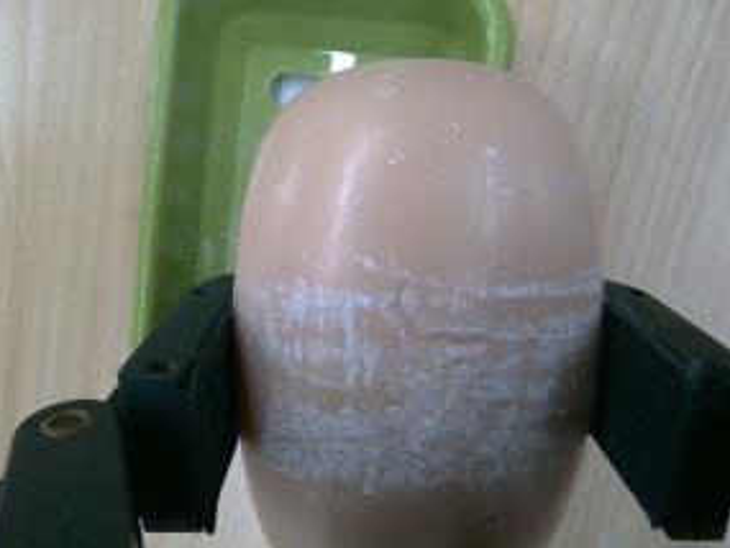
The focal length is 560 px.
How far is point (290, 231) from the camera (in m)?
0.068
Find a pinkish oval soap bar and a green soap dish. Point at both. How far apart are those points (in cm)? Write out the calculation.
Pinkish oval soap bar: pixel (418, 295), depth ≈ 6.5 cm
Green soap dish: pixel (247, 49), depth ≈ 16.1 cm
Difference in the image plane ≈ 8.3 cm
Depth difference = 16.1 - 6.5 = 9.6 cm
Distance = sqrt(difference in the image plane^2 + depth difference^2) = sqrt(8.3^2 + 9.6^2) = 12.7 cm
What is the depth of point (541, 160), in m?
0.070
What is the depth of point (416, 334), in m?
0.065
